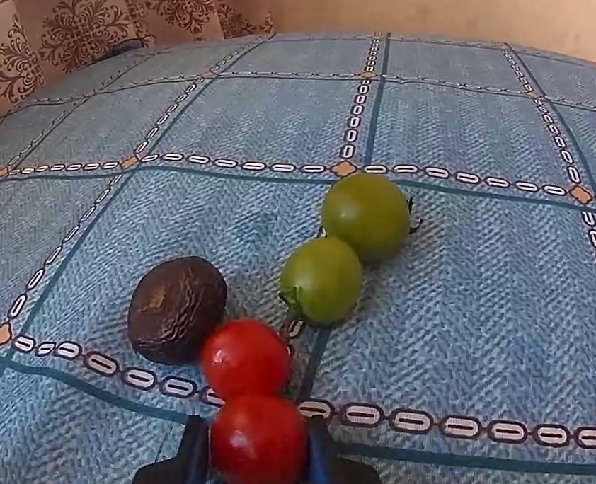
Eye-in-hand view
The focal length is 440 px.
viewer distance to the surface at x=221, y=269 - 17.9 centimetres.
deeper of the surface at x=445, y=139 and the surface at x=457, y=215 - The surface at x=445, y=139.
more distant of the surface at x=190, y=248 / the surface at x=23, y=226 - The surface at x=23, y=226.
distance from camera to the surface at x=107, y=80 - 40.0 centimetres.
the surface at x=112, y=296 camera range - 16.7 centimetres.
